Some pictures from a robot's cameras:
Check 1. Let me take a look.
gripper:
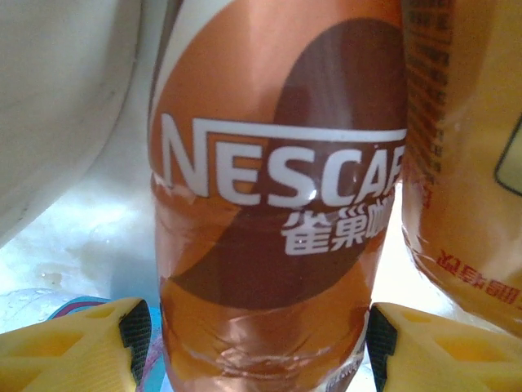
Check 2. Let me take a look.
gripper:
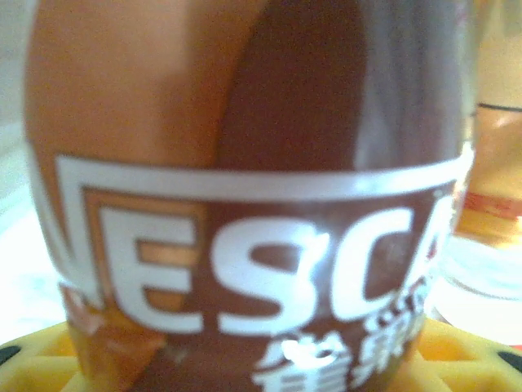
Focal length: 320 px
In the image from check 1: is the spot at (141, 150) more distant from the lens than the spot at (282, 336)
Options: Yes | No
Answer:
Yes
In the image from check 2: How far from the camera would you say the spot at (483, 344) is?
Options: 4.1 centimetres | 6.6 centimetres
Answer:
6.6 centimetres
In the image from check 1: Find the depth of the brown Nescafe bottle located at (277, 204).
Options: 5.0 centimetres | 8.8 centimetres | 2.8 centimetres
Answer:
5.0 centimetres
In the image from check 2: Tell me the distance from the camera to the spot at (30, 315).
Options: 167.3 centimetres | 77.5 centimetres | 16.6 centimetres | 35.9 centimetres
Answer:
16.6 centimetres
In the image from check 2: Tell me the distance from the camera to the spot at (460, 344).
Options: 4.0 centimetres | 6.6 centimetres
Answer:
6.6 centimetres
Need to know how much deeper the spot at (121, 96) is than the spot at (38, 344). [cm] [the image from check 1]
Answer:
3.2 centimetres.
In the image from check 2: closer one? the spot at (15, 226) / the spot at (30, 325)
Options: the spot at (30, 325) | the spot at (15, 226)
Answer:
the spot at (15, 226)
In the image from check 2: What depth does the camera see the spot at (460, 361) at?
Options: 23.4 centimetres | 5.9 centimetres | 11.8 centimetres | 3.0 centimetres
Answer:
5.9 centimetres
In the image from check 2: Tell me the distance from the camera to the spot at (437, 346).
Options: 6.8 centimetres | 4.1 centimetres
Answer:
6.8 centimetres
